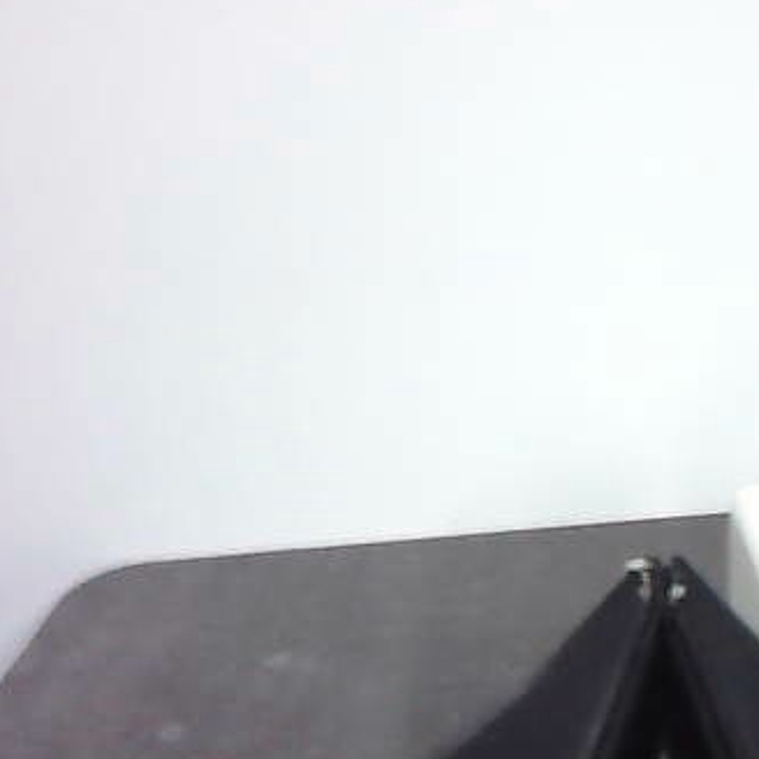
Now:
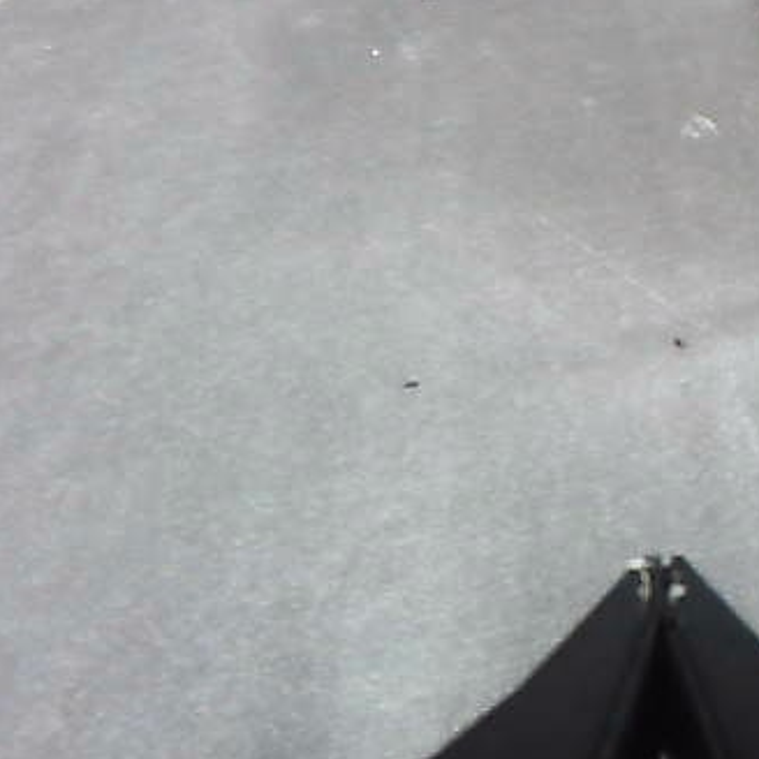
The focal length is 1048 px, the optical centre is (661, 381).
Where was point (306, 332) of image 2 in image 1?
out of view
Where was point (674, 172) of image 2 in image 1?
out of view
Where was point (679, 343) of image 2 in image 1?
out of view
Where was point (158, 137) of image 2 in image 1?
out of view
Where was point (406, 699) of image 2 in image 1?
out of view
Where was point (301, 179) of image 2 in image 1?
out of view
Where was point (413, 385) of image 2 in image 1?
out of view
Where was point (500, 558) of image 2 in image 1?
out of view
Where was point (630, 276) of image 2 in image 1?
out of view
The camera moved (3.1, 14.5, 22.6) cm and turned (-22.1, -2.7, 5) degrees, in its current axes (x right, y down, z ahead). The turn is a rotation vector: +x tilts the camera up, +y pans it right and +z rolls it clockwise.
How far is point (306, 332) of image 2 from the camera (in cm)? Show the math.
Match in image 1: out of view, so can't triangulate
Depth ~ 30.2 cm
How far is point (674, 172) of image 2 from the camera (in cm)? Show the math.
Match in image 1: out of view, so can't triangulate
Depth ~ 34.0 cm
